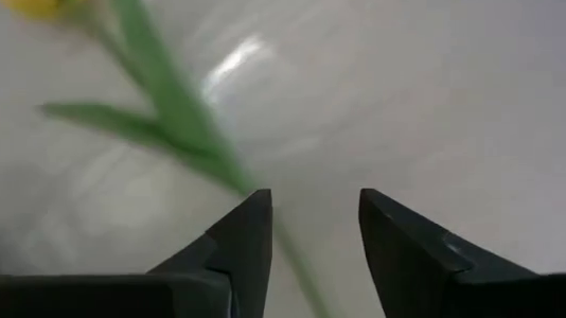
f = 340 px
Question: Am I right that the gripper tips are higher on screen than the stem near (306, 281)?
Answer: Yes.

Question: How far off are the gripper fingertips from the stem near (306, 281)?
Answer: Estimated at 8.7 cm.

